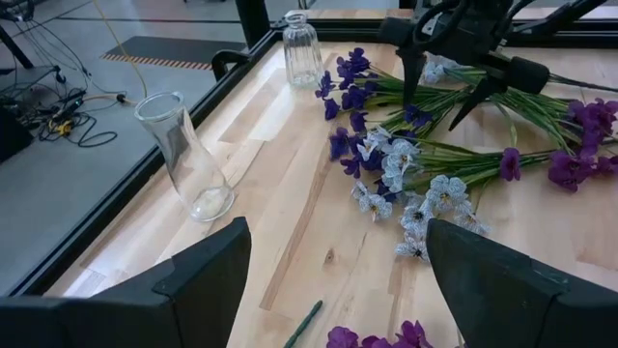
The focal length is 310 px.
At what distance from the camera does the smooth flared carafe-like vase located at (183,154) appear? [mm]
312 millimetres
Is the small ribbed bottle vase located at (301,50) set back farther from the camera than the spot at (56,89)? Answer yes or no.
No
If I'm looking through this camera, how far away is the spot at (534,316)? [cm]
6.2 centimetres
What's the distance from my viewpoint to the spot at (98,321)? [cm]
4.0 centimetres
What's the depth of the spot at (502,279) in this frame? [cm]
7.0 centimetres
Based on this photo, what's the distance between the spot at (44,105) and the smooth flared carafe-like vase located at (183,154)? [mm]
3088 millimetres
